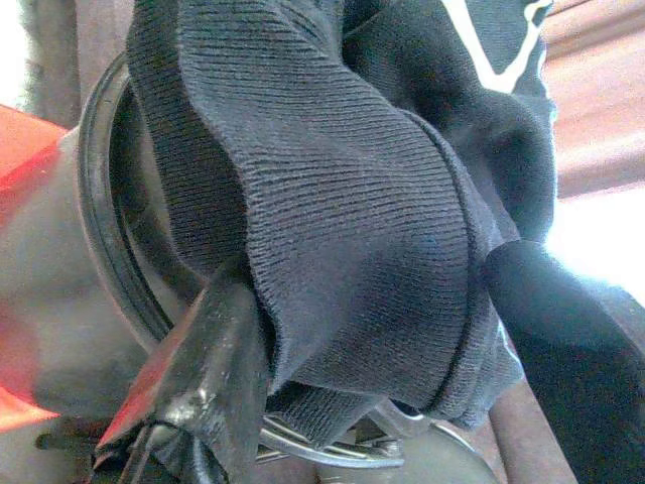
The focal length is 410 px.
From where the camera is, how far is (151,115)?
0.101m

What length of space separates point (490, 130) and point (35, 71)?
0.954 metres

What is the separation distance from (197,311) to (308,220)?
2.6 cm

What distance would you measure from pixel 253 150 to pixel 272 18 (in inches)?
1.25

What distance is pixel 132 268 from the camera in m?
0.187

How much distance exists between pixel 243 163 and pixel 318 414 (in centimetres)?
8.4

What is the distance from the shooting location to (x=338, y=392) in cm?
12.1

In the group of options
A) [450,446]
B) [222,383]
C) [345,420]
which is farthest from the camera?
[450,446]

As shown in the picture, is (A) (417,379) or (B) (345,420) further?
(B) (345,420)

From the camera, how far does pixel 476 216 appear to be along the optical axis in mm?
104

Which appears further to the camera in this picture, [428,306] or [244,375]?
[428,306]

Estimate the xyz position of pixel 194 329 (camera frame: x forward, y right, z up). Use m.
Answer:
(0.065, -0.021, -0.015)

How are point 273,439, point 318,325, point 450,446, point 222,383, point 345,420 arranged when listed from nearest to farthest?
point 222,383
point 318,325
point 345,420
point 273,439
point 450,446

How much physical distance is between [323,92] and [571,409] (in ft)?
0.268

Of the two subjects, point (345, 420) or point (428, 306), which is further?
point (345, 420)

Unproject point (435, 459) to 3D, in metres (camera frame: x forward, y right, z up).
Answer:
(0.424, 0.118, -0.233)

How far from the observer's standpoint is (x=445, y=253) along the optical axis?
0.100 metres

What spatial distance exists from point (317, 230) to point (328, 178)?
0.011 meters

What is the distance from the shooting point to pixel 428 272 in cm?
10.0

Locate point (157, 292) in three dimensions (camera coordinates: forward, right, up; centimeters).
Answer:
(19.1, -7.7, -2.6)

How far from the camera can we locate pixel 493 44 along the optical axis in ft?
0.457

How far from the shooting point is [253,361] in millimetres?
70

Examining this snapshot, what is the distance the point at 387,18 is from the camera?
122mm
